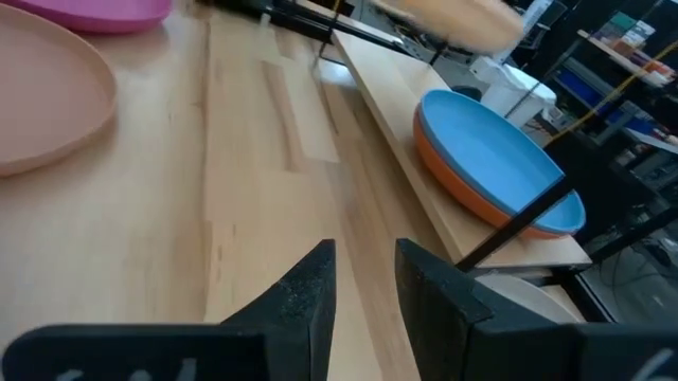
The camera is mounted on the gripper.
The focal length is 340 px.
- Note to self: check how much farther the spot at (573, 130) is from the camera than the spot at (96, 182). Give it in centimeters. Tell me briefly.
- 185.6 centimeters.
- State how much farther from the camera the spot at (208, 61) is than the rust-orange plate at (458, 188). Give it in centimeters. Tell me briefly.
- Roughly 9.3 centimeters farther from the camera.
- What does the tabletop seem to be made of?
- Light-coloured wood
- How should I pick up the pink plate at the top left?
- Grip it by the rim and lift it slowly, keeping it level.
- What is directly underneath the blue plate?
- An orange plate is stacked under the blue plate.
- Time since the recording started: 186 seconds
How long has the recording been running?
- The recording has been running for 186 seconds.
